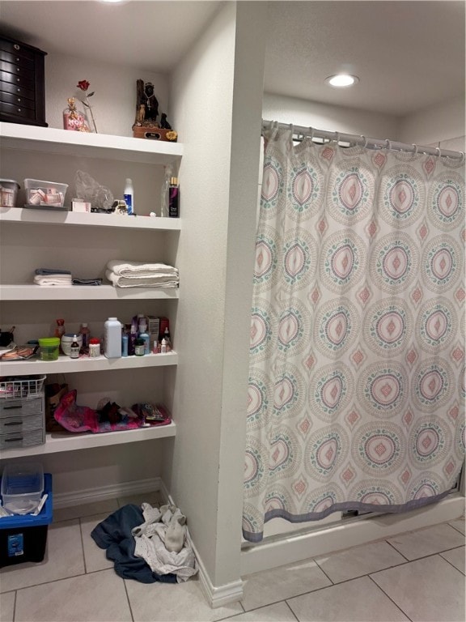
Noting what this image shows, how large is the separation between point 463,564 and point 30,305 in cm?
246

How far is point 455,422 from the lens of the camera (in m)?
2.34

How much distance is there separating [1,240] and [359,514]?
2236 mm

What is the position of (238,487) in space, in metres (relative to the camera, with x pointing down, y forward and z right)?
(0.70, 1.75, 0.02)

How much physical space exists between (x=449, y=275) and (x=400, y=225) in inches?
16.0

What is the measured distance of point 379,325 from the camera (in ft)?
6.65

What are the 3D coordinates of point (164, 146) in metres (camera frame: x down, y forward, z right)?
(-0.77, 2.05, -0.32)

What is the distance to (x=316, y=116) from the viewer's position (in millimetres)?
2758

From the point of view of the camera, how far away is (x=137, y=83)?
2207 millimetres

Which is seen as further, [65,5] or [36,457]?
[36,457]

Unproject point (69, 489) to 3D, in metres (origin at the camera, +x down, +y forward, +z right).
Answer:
(0.98, 2.40, -0.90)

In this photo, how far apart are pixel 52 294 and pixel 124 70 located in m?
1.20

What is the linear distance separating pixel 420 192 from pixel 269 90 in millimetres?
1138

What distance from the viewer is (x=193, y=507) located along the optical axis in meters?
1.99

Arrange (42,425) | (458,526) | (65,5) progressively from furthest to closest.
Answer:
1. (458,526)
2. (42,425)
3. (65,5)

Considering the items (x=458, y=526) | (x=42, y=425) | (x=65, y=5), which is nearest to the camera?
(x=65, y=5)

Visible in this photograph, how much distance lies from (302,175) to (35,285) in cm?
129

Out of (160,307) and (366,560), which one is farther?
(160,307)

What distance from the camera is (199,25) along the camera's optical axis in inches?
69.4

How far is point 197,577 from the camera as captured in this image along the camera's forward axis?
1.91 metres

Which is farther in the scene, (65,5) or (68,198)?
(68,198)

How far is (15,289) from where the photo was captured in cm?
192

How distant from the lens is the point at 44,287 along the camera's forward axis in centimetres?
196
